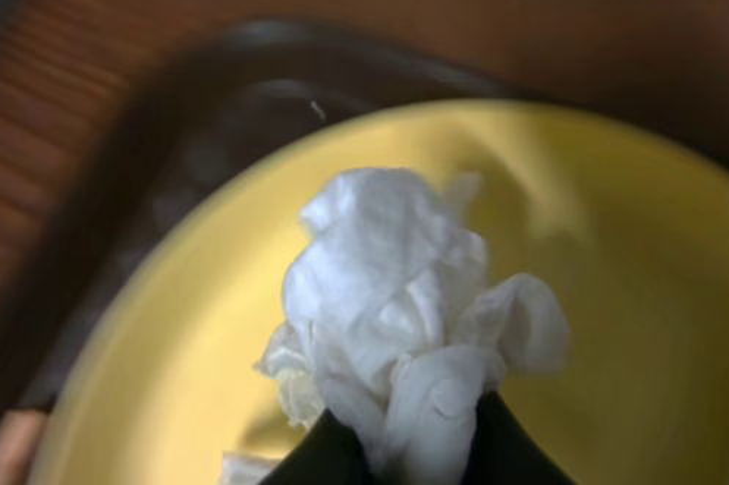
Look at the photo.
Input: Which half of the photo, right or left, would you crop off to keep the part of the yellow plate at <672, 258>? Format: JSON
Output: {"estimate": "left"}
Input: Does the left side of the frame lie nearer to the yellow plate at <672, 258> than the right side does? Format: JSON
Output: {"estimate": "no"}
